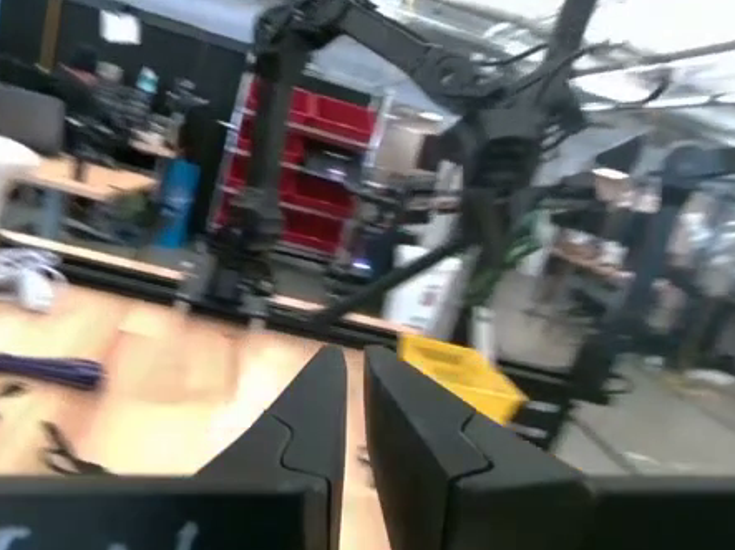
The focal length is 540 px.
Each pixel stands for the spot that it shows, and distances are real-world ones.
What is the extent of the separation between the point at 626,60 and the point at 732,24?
679 millimetres

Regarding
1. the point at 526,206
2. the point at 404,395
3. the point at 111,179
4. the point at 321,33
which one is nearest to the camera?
the point at 404,395

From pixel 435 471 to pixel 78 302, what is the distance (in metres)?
0.684

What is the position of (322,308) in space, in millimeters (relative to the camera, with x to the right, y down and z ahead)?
(-68, 50, 785)

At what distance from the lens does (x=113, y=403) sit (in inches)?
17.86

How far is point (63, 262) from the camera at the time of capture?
706mm

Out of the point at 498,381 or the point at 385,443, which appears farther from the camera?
the point at 498,381

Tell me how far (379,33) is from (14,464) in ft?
1.862

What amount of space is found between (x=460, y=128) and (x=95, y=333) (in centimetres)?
46.2

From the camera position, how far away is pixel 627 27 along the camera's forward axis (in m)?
4.449

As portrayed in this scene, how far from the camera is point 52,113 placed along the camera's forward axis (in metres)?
2.045

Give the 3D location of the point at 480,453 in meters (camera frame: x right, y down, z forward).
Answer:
(0.013, 0.021, 0.064)

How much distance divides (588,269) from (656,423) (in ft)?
4.261

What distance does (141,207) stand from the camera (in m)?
2.212

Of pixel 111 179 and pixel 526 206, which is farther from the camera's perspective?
pixel 111 179

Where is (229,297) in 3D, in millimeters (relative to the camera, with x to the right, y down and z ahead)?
(-196, 32, 745)

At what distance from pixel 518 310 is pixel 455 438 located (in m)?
4.437

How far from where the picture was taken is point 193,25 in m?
4.356

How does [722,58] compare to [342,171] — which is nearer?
[342,171]

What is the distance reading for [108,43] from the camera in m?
4.125

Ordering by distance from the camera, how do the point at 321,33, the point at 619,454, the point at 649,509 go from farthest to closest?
the point at 619,454 → the point at 321,33 → the point at 649,509

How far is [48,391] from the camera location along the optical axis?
0.437m

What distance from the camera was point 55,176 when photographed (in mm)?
1713
